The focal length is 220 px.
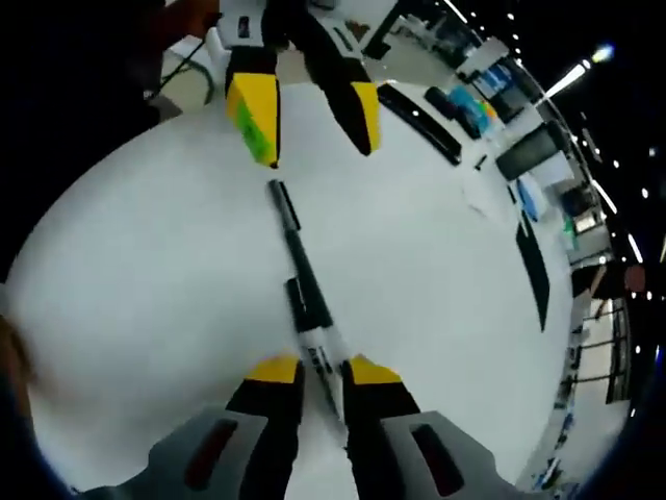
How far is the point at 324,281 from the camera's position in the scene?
0.495 feet

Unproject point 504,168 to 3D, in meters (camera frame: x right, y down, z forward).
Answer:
(0.432, -0.219, 0.374)

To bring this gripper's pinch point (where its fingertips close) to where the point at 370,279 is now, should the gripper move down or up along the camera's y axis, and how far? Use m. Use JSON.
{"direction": "up", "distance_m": 0.039}

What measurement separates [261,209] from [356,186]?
0.278 ft

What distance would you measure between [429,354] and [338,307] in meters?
0.098

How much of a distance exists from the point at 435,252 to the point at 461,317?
75mm

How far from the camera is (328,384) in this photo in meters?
0.129

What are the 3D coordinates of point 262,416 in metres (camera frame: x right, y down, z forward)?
(-0.021, 0.052, 0.057)

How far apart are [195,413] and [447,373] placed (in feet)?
0.706

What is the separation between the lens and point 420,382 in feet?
0.515

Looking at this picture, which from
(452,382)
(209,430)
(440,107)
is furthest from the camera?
(440,107)

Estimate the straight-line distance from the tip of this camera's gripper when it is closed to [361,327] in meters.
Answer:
0.028

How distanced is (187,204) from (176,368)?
0.109 meters

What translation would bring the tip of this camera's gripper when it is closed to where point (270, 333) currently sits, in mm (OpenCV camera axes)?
(-47, -8, 1)

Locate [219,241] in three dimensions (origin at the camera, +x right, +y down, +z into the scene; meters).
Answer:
(-0.070, -0.011, 0.132)

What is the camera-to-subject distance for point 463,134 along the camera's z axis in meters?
0.343

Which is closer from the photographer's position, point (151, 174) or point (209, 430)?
point (209, 430)

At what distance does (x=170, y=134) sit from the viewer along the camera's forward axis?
0.134 metres

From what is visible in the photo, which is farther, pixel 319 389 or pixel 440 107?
pixel 440 107

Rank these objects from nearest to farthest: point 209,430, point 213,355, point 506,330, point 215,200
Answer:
point 209,430, point 213,355, point 215,200, point 506,330

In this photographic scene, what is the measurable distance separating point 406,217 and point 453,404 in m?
0.202

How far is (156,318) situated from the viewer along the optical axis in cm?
10.4

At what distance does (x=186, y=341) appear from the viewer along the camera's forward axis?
108 millimetres

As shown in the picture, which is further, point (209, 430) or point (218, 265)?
point (218, 265)

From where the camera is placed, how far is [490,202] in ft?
0.968

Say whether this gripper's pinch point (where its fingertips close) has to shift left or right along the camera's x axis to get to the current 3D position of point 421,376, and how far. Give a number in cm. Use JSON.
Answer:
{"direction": "right", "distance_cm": 7.1}

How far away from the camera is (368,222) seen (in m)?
0.178
